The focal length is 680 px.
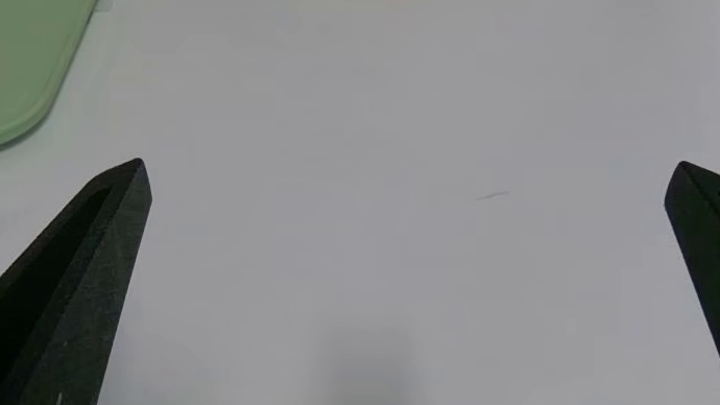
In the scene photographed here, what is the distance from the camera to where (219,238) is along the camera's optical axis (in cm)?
26.5

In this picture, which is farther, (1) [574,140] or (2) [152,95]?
(1) [574,140]

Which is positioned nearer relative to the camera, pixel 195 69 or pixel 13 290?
pixel 13 290

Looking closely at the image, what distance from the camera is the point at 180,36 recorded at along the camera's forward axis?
0.333m

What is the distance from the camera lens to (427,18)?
0.377 meters

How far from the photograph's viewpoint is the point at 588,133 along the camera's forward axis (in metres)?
0.342

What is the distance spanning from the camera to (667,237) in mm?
307

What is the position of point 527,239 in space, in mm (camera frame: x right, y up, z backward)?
(72, -16, -292)

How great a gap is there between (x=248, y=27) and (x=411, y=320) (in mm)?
179

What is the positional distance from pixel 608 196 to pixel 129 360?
22.1 centimetres

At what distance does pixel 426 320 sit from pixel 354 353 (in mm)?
32

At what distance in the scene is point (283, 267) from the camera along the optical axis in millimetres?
262

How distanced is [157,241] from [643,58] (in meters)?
0.290

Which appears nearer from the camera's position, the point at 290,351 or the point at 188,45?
the point at 290,351

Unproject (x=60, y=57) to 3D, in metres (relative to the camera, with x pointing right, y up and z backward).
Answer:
(-0.137, 0.066, -0.306)

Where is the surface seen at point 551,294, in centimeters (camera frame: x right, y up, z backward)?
(7.8, -3.8, -27.6)

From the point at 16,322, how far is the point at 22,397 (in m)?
0.014

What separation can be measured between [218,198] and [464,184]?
0.109m

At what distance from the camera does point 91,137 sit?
0.934 feet

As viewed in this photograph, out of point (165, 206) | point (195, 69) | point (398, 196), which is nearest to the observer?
point (165, 206)

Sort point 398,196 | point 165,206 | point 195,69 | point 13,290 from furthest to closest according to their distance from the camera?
point 195,69 > point 398,196 > point 165,206 > point 13,290

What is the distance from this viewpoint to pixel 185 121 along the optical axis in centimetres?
30.0

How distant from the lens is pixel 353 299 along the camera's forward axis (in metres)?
0.259
